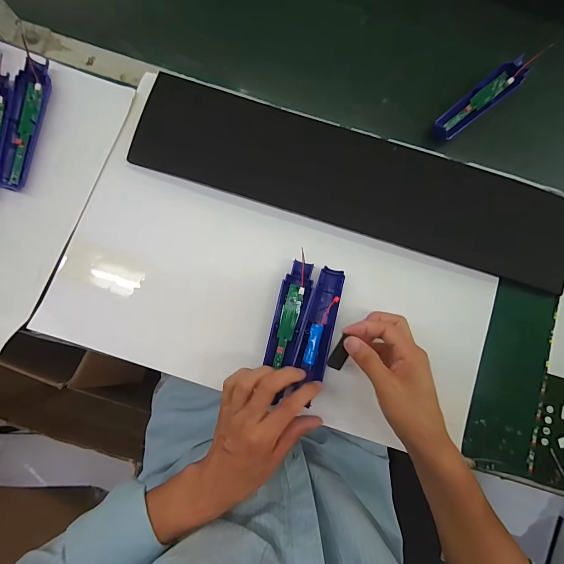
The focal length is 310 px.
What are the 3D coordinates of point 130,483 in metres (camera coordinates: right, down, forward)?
(-0.167, 0.222, 0.338)

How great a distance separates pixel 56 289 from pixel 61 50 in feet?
1.09

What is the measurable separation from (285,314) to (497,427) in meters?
0.30

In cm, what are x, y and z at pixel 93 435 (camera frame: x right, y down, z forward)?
(-38.1, 31.0, 62.2)

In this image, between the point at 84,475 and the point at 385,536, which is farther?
the point at 84,475

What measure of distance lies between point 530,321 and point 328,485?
0.34 metres

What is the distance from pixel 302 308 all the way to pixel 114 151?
0.32 m

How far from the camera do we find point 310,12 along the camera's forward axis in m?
0.46

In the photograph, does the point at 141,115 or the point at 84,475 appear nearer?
the point at 141,115

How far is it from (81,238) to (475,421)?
0.56 metres

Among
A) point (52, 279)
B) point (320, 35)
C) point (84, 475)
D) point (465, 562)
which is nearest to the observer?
point (465, 562)

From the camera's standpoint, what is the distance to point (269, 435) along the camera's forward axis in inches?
11.64

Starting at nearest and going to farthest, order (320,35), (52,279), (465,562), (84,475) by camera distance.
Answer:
(465,562)
(52,279)
(320,35)
(84,475)

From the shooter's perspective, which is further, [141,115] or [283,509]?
[141,115]

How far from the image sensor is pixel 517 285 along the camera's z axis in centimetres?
41.8

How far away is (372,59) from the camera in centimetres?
45.6

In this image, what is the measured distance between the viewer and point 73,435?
60.6 cm

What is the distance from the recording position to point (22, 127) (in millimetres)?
392

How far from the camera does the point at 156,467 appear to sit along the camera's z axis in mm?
492

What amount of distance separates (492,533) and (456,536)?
34 mm

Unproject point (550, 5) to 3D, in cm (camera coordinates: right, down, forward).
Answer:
(39.0, -40.2, 44.7)

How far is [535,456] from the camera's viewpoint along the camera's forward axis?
15.14 inches

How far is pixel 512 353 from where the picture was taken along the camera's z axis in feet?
1.29
